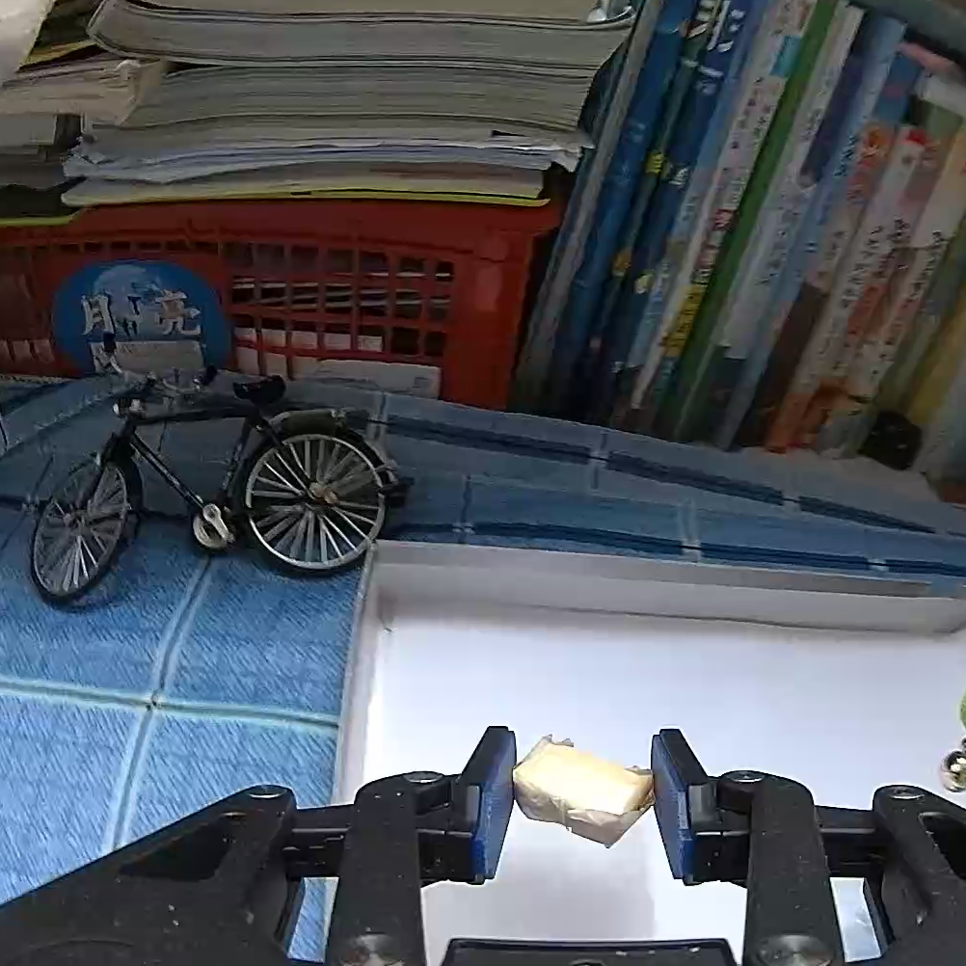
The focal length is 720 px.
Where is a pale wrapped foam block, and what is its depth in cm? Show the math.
Location: (580, 789)
Endpoints: (568, 830), (594, 754)
Apparent size = sqrt((594 - 568)^2 + (830 - 754)^2) = 80 px
Actual size ≈ 1.7 cm
Distance = focal length * actual size / apparent size = 720 * 1.7 / 80 = 15.3 cm
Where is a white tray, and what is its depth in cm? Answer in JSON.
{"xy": [671, 579], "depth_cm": 29.1}
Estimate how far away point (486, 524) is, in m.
0.327
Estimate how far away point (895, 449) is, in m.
0.448
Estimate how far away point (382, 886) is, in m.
0.073
